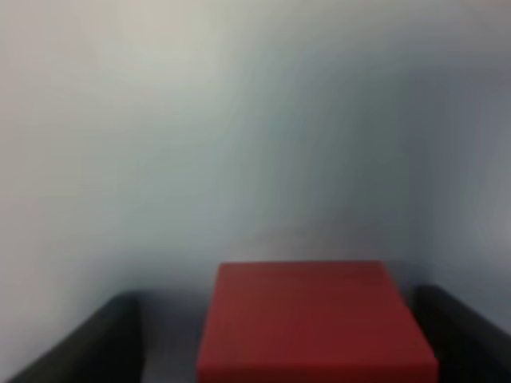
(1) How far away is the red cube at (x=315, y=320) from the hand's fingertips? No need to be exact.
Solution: about 3 cm
